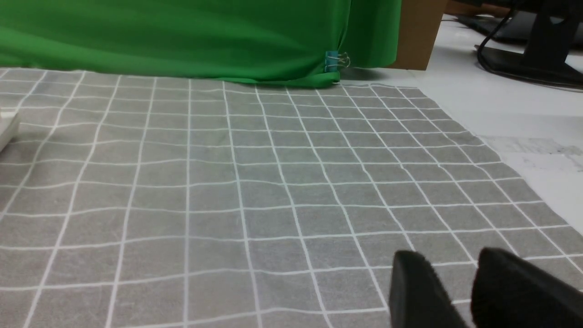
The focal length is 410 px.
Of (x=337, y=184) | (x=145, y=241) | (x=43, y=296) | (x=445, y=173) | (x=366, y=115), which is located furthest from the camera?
(x=366, y=115)

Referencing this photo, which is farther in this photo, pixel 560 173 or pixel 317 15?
pixel 317 15

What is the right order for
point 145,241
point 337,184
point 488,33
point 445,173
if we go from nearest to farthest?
1. point 145,241
2. point 337,184
3. point 445,173
4. point 488,33

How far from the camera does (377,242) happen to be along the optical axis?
33.9 cm

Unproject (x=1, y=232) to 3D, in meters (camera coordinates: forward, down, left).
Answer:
(0.298, 0.044, 0.216)

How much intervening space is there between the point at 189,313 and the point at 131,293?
41 mm

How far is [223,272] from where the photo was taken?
0.956 ft

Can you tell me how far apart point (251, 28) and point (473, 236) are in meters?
0.41

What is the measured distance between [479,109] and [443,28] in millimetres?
550

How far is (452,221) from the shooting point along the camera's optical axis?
0.38 m

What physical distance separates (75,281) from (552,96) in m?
0.77

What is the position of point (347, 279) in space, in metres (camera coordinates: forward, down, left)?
(0.300, 0.079, -0.034)

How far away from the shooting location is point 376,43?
0.66 metres

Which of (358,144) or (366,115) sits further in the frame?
(366,115)

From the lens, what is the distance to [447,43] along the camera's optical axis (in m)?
0.94

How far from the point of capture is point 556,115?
644mm

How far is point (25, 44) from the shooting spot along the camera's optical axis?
0.55 meters

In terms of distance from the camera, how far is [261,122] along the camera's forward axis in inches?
19.56

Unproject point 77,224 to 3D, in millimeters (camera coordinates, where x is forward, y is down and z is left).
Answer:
(315, 40, 169)

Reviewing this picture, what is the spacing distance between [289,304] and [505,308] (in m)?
0.19

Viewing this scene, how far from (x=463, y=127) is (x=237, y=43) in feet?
1.10

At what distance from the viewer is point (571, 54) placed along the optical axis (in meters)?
1.00

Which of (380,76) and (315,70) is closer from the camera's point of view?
(315,70)
